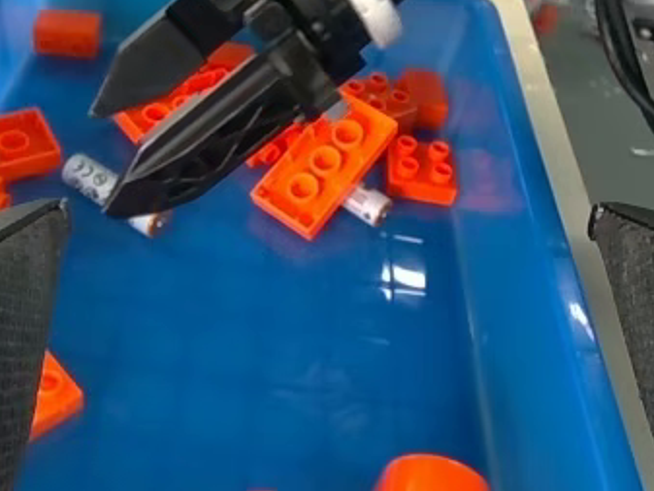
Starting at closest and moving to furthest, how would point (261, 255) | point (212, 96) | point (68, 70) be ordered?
point (212, 96) → point (261, 255) → point (68, 70)

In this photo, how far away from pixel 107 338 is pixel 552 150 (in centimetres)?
22.1

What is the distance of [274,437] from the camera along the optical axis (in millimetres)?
245

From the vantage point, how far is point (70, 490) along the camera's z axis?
22.0 cm

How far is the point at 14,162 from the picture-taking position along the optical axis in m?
0.282

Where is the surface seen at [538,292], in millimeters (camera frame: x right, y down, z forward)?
(63, 14, 238)

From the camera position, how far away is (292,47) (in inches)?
8.69

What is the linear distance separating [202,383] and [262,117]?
8.9 cm

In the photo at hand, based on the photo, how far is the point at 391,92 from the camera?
0.354 meters

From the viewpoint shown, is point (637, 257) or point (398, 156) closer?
point (637, 257)

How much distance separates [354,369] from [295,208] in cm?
6.8

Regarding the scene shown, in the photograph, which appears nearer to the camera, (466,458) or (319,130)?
(466,458)

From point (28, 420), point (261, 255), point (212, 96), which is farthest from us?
point (261, 255)

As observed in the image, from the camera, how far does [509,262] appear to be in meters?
0.261

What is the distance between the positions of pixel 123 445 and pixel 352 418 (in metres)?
0.073

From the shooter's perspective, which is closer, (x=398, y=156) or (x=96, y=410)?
(x=96, y=410)

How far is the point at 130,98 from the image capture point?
293 millimetres

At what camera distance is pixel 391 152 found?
335 millimetres

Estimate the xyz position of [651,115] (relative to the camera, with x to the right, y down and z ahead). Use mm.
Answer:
(127, -52, 306)

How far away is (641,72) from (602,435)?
0.529ft

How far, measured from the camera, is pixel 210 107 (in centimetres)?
23.0

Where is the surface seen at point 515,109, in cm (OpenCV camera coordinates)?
(6.9, -5.0, 28.3)
